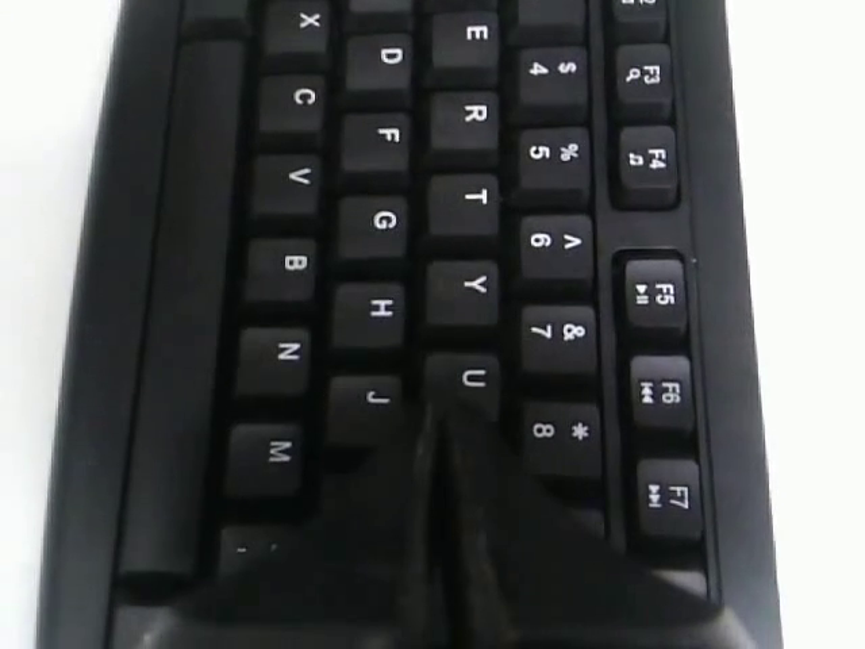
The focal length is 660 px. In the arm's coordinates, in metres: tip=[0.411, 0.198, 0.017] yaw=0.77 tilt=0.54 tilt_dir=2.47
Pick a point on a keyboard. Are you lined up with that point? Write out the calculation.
Keyboard: at (368, 210)
Where the gripper would land: (441, 480)
Gap right in the image ~ -0.016 m
Gap up in the image ~ 0.054 m
Image right, in the arm's axes = (cos(yaw), sin(yaw)) = (cos(0.77), sin(0.77)) = (0.718, 0.696)
Image up, in the arm's axes = (-sin(yaw), cos(yaw)) = (-0.696, 0.718)
Move = gap right * image right + gap up * image up = -0.016 * (0.718, 0.696) + 0.054 * (-0.696, 0.718) = (-0.049, 0.028) m
New position = tip + move = (0.411, 0.198) + (-0.049, 0.028) = (0.362, 0.226) m
Distance to move = sqrt((-0.049)**2 + 0.028**2) = 0.056 m
Lined up (within 0.02 m)? 0.056 >= 0.02, so no
